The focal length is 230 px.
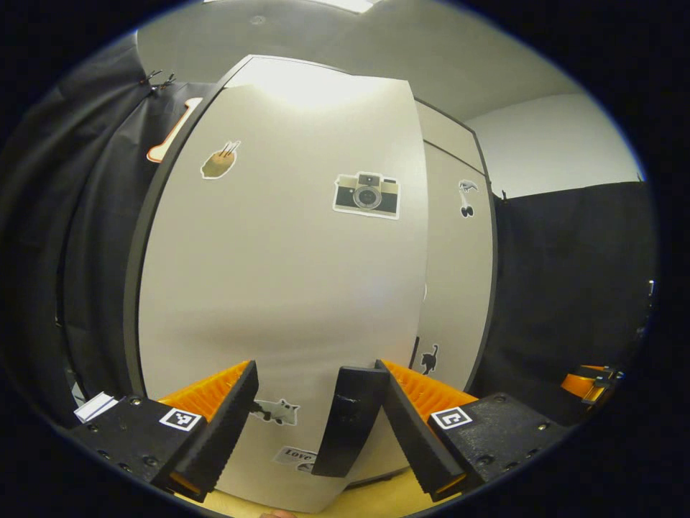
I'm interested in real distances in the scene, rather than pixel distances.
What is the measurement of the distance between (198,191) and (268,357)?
172 mm

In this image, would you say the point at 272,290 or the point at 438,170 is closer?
the point at 272,290

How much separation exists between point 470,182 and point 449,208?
0.342ft

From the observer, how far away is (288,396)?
14.6cm

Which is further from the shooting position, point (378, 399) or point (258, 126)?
point (258, 126)

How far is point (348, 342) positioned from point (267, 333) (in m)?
0.06

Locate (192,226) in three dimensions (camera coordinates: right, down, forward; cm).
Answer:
(-12.6, -3.1, 16.0)

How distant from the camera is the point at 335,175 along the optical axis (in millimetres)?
188

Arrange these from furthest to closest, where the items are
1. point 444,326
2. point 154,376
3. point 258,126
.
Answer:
1. point 444,326
2. point 258,126
3. point 154,376

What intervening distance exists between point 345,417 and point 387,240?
161mm

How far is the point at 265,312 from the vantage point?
0.517ft

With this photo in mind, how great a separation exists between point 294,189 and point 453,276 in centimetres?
26.1

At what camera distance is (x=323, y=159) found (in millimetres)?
190

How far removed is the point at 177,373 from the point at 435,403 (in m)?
0.20

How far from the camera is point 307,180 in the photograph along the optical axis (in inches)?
7.20

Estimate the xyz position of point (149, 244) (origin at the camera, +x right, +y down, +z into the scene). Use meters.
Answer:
(-0.170, -0.015, 0.148)

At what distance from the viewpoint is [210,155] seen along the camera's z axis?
17.4 cm

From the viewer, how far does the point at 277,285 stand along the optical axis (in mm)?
163

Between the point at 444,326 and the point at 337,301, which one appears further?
the point at 444,326

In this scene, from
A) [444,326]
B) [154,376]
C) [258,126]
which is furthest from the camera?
[444,326]

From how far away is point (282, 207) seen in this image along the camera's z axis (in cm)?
17.5

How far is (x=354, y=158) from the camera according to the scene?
19.5 centimetres

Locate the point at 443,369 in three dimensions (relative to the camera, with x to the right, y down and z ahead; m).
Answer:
(0.152, 0.183, 0.284)
